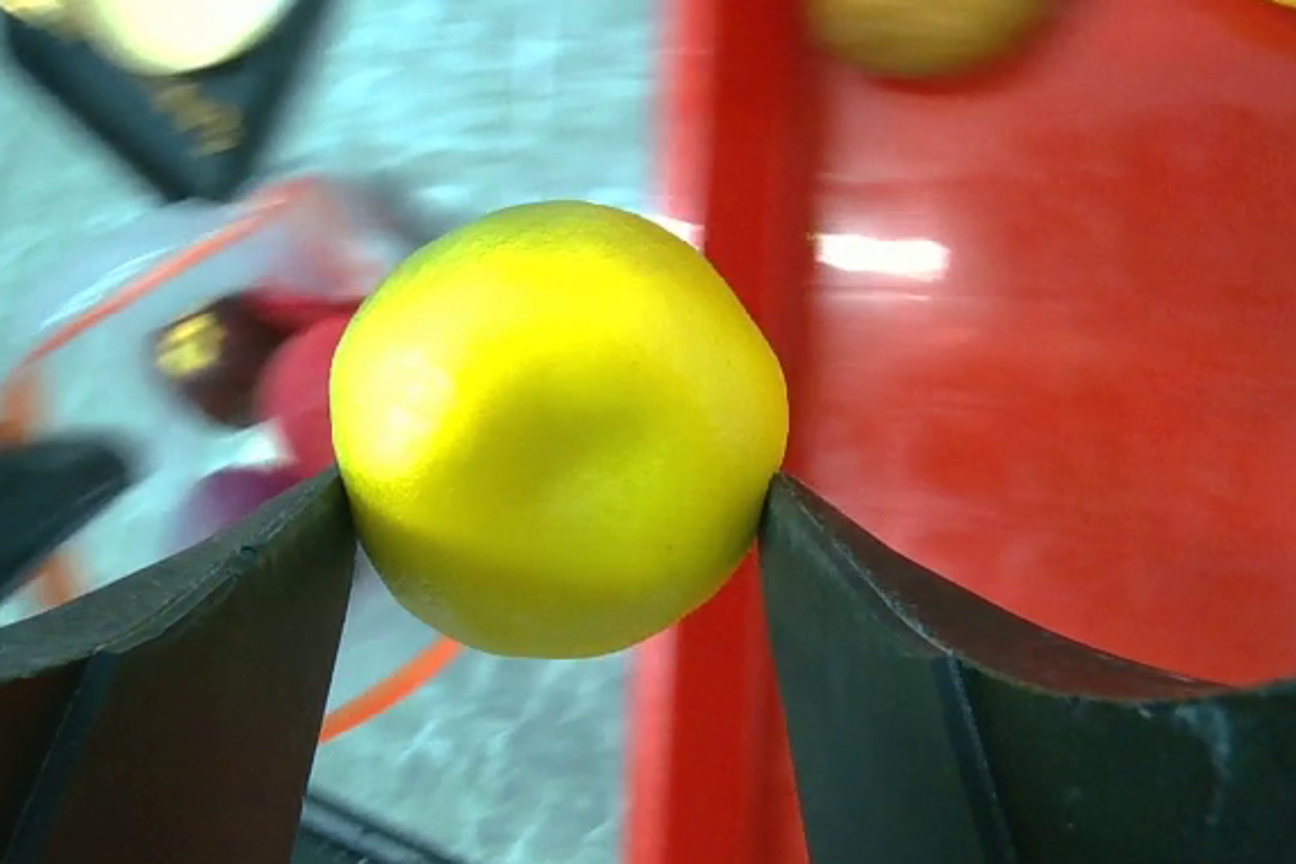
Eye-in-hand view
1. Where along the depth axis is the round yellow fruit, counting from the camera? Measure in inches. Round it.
5
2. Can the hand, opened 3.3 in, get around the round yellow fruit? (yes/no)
yes
